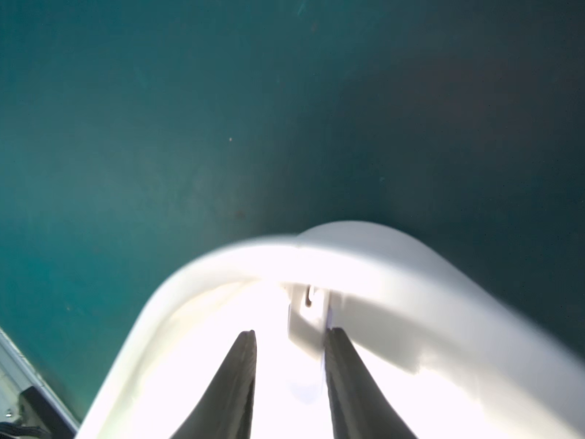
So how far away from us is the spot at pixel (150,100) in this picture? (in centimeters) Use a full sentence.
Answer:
The camera sees the spot at pixel (150,100) at a depth of 11.8 cm.
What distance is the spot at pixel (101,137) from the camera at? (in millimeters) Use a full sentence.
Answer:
Measured from the camera, the spot at pixel (101,137) is 136 mm away.
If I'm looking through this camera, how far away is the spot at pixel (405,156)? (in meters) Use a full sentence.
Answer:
Along the camera's viewing axis, the spot at pixel (405,156) is 0.085 m out.
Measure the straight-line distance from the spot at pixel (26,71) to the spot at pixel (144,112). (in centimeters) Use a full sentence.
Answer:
Measured point to point, the spot at pixel (26,71) and the spot at pixel (144,112) are 10.8 cm apart.
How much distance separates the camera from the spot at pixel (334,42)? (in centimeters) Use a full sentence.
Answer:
The camera is separated from the spot at pixel (334,42) by 8.6 cm.
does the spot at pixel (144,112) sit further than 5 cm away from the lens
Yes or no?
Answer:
Yes.
